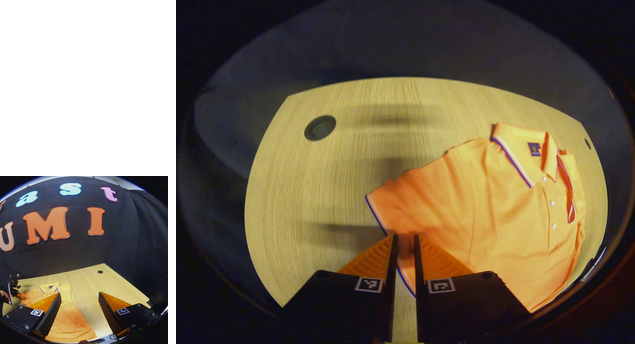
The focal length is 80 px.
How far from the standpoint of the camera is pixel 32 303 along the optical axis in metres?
0.34

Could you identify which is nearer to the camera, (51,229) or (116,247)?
(51,229)

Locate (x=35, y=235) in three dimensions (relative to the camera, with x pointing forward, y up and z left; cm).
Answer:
(46.6, 22.0, 37.5)

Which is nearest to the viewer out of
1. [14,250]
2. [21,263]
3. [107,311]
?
[107,311]

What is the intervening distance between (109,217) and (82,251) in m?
0.46

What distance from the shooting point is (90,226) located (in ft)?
1.86

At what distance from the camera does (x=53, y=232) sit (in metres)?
0.50

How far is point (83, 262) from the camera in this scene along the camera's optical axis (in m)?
0.76

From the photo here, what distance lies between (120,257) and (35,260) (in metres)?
0.85

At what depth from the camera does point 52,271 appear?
0.69 m

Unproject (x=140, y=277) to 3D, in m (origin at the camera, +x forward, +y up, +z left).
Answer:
(0.618, -0.202, -0.624)

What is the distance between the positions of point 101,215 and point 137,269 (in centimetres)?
68.2

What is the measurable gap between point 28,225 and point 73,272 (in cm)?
64.9

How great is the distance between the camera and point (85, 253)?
0.70m

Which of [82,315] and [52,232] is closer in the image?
[82,315]

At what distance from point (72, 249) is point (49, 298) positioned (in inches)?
22.13

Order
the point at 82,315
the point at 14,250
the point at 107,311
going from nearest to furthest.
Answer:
the point at 107,311 → the point at 82,315 → the point at 14,250

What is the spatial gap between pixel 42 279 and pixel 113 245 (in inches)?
32.69

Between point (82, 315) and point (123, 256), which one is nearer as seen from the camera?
point (82, 315)

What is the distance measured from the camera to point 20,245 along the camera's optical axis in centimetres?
45.8

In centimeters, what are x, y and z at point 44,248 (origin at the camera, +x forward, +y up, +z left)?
(55.5, 10.8, 32.5)

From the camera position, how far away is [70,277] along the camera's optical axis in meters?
0.66

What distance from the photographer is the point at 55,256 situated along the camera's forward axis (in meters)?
0.62
